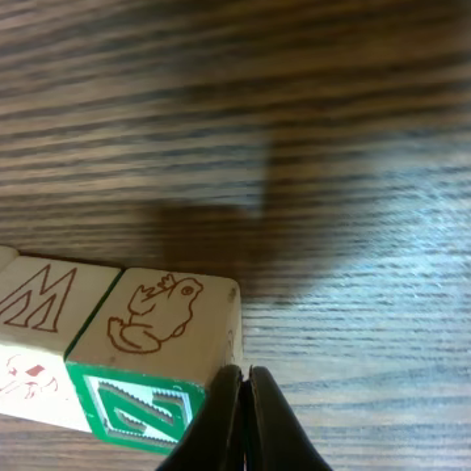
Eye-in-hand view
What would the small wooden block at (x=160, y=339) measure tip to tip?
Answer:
Maybe 0.045 m.
